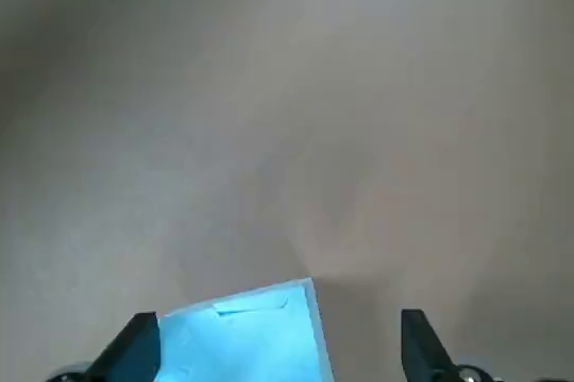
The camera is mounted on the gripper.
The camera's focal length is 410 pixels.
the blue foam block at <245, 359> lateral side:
left
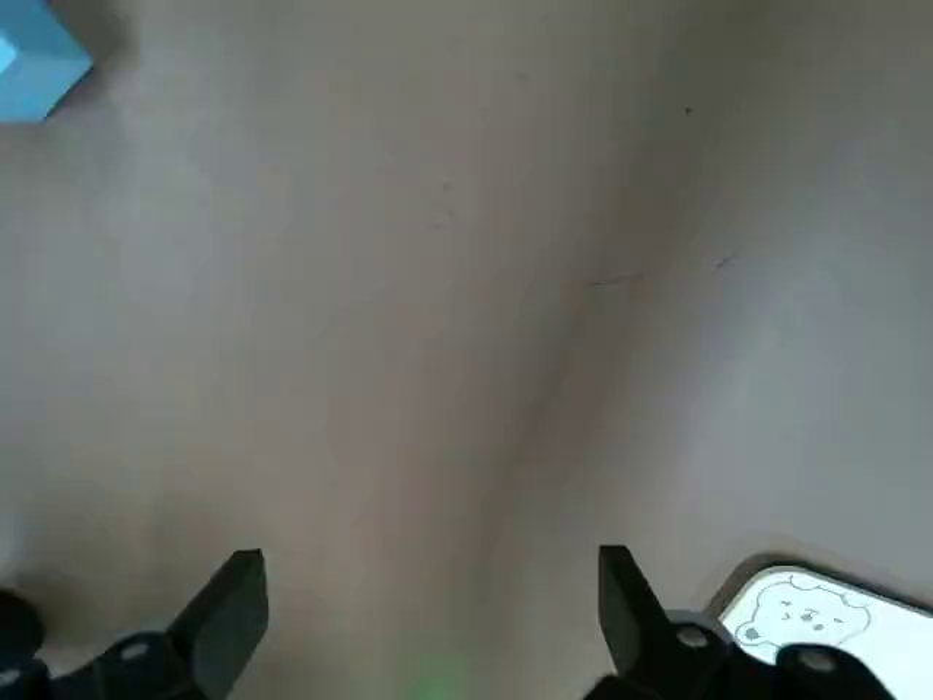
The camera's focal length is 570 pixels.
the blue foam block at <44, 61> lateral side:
left
